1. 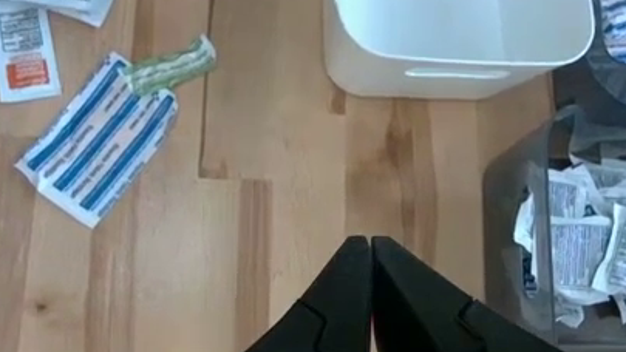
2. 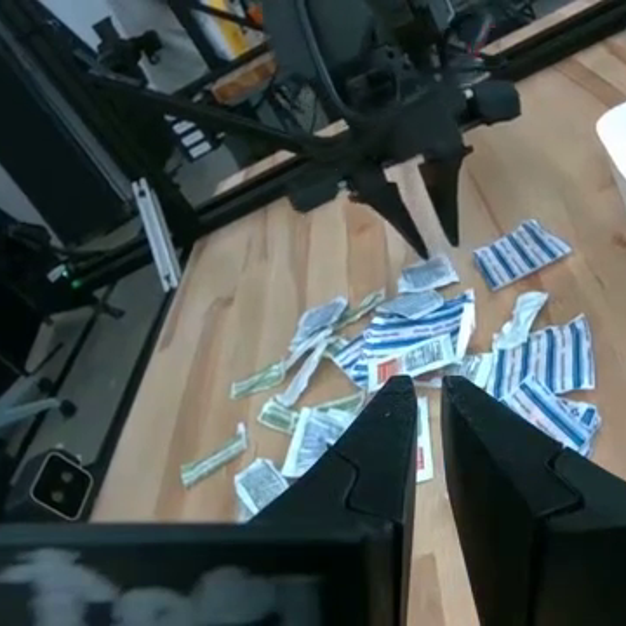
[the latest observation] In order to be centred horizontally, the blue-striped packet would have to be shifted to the left.
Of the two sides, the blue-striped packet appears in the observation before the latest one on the left.
